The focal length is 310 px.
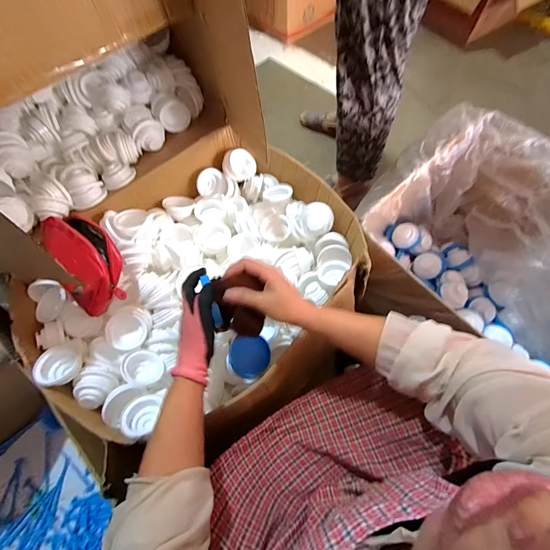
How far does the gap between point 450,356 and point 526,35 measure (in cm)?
183.7

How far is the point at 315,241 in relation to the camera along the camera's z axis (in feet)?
2.399

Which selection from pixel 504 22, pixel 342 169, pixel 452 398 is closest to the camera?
pixel 452 398

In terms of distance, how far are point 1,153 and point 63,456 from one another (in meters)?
0.703

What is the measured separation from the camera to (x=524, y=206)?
768 millimetres

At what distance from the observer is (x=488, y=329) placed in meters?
0.790

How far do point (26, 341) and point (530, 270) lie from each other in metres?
1.083

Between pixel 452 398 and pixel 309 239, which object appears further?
pixel 309 239

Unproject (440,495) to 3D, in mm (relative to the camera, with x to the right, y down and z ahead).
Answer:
(144, 191, 273)

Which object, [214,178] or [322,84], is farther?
[322,84]

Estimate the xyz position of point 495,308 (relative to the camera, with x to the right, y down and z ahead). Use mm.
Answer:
(608, 93, 866)

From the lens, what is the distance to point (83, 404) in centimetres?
51.3

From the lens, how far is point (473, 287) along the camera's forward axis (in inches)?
35.67

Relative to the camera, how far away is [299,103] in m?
1.387

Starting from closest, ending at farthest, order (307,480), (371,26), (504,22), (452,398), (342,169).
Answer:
(452,398) → (307,480) → (371,26) → (342,169) → (504,22)

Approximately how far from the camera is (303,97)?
1.380 metres

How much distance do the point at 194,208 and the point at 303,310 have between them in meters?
0.459

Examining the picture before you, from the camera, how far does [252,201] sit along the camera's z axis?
2.707 feet

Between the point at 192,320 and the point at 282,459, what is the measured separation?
0.949 ft

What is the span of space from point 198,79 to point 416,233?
2.312 ft

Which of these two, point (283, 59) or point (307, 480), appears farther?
point (283, 59)

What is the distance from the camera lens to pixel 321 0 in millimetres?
1438

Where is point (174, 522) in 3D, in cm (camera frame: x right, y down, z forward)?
(-10.4, 25.5, 32.3)
